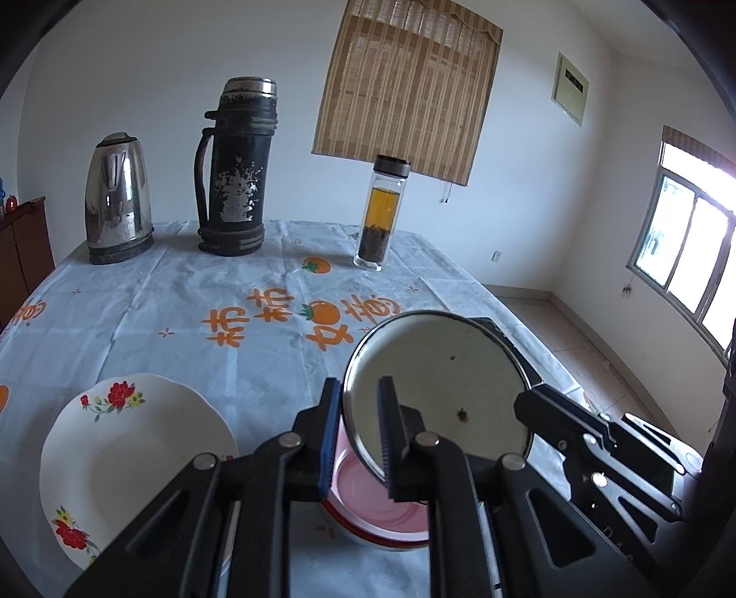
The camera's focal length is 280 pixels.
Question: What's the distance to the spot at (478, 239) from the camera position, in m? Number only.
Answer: 2.233

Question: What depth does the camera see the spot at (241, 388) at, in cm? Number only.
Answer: 25.7

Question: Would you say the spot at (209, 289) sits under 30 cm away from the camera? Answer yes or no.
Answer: No

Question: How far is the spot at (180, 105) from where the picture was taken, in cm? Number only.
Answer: 107.4

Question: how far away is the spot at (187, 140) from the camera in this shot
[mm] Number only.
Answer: 1238

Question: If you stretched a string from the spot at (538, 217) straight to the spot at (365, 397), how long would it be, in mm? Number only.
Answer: 2920

